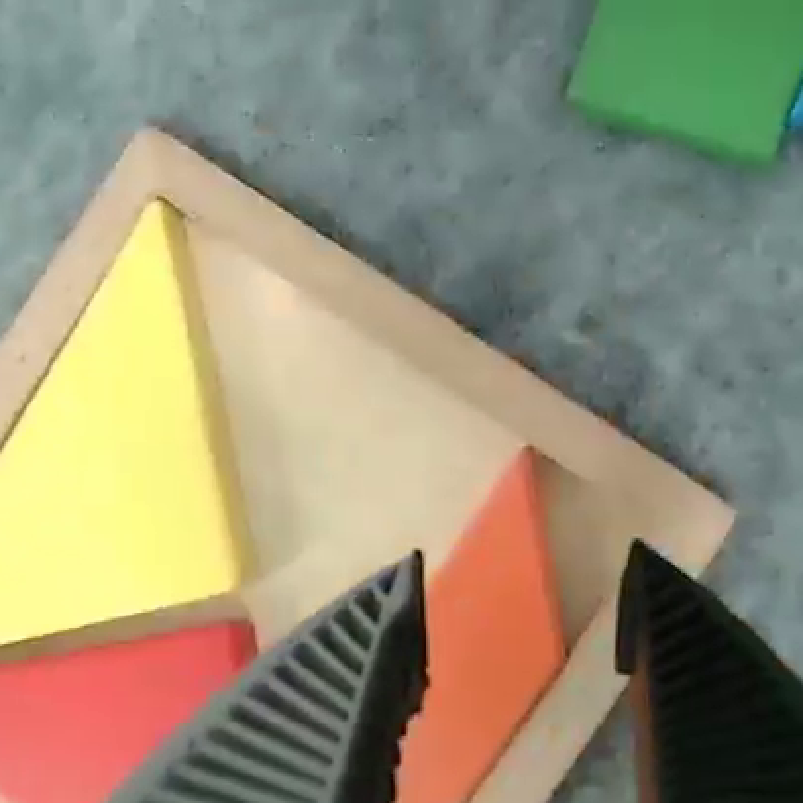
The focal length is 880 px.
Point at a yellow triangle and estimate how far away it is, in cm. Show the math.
Location: (103, 511)
Endpoints: (14, 427), (244, 565)
Apparent size = √((244 − 14)² + (565 − 427)²) = 268 px
Physical size ≈ 4.9 cm
Depth = focal length × physical size / apparent size = 880 × 4.9 / 268 = 16.1 cm
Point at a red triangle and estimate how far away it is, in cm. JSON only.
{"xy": [52, 727], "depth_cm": 15.1}
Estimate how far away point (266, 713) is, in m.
0.093
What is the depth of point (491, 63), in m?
0.161
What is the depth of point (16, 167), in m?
0.168
